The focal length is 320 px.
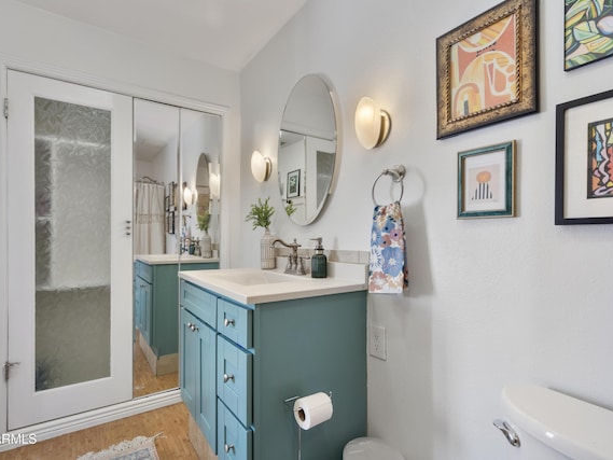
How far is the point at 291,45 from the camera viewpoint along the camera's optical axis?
2.06m

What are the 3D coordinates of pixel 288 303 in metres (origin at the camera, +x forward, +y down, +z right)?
(1.25, 0.29, -0.07)

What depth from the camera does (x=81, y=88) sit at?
2.07 metres

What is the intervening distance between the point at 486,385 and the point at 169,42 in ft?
8.91

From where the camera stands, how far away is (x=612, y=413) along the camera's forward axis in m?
0.77

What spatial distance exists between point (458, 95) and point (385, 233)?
22.1 inches

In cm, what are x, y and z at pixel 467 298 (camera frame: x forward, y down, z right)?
(113, 24, 56)

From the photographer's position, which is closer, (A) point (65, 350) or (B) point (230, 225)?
(A) point (65, 350)

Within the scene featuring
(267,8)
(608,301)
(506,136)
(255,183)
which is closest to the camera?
(608,301)

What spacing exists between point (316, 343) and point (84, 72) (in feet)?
7.27

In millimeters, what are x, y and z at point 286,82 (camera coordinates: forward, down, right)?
(2110, -971, -136)

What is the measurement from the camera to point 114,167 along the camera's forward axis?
7.15 ft

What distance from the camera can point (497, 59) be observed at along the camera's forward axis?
1.04 m

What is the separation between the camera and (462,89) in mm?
1137

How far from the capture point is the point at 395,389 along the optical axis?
4.49 feet

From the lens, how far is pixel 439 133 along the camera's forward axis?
121 centimetres

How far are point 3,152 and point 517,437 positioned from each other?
2644mm

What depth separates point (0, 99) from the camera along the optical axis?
181cm

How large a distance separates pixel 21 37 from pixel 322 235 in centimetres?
213

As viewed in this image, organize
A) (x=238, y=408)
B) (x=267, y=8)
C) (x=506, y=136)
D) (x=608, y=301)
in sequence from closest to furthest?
(x=608, y=301) < (x=506, y=136) < (x=238, y=408) < (x=267, y=8)

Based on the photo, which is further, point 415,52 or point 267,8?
point 267,8

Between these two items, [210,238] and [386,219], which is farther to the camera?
[210,238]

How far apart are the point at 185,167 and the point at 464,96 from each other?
199 cm
